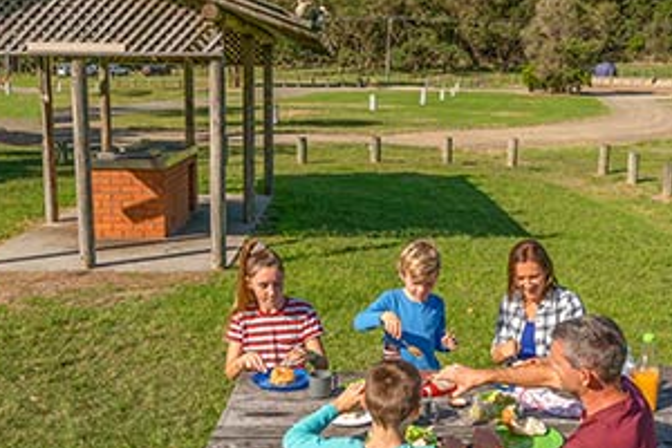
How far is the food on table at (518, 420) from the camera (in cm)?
408.6
